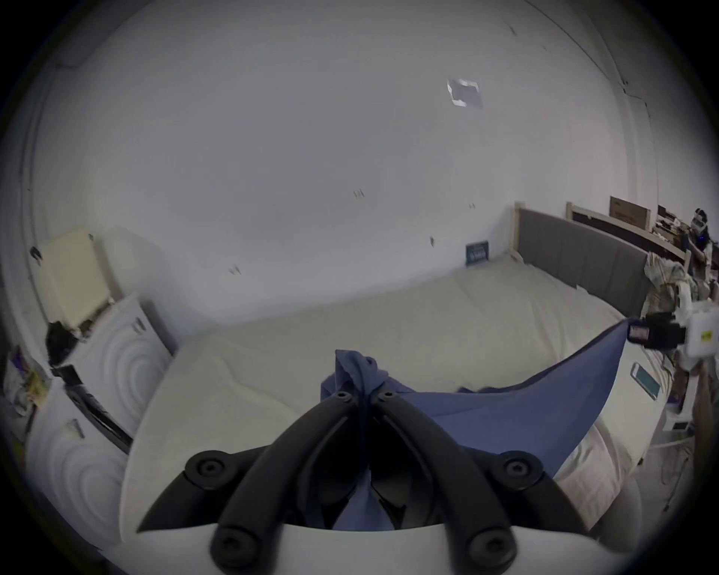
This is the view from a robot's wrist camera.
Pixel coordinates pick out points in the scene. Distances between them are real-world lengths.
Point 229,262 and point 219,144 sit about 54.7 centimeters from each other.
In the real scene, point 239,229 and point 443,291 are separated by 95.9 centimeters, point to point.
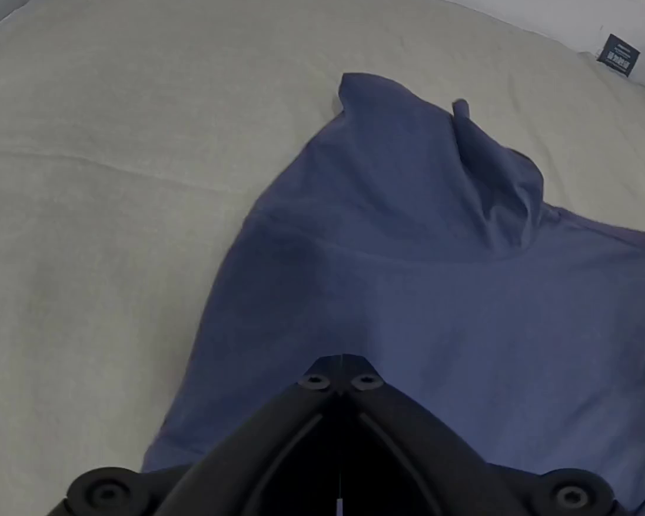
Point 540,310 and point 577,179 sit about 20.4 centimeters from each other.
In the real scene, point 75,223 and point 202,48 are separated by 25.1 centimeters, point to point.
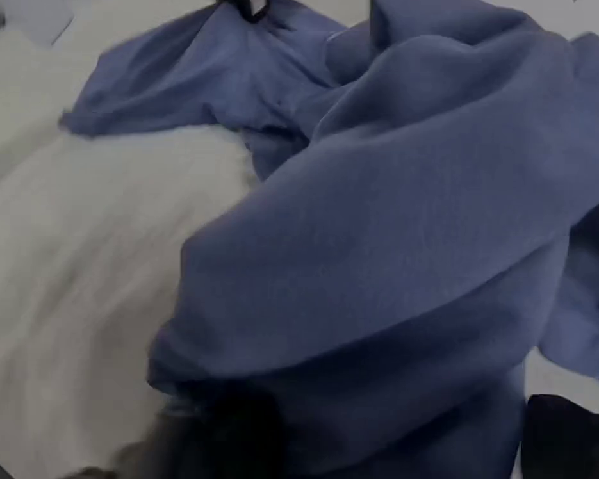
Point 181,202 and point 95,343 sit about 7.8 centimeters from each other.
In the real scene, point 477,314 and point 425,340 are separated by 1.4 centimeters, point to point.
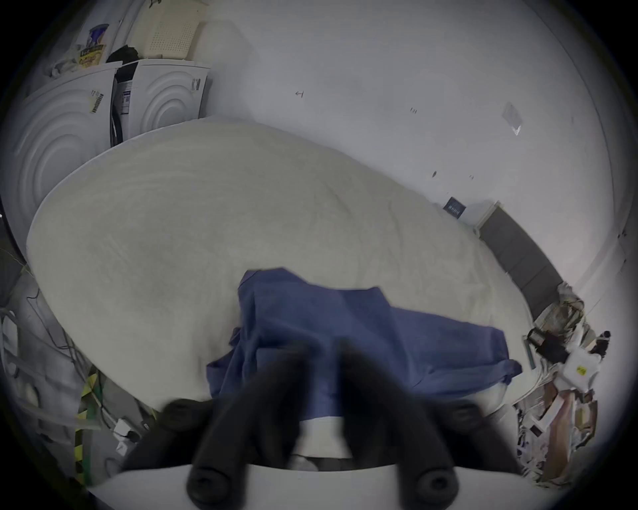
Point 397,163 and point 348,262 sit about 103.0 centimeters from each other.
In the real scene, point 188,112 and point 310,129 are separated by 76.7 centimeters, point to point.
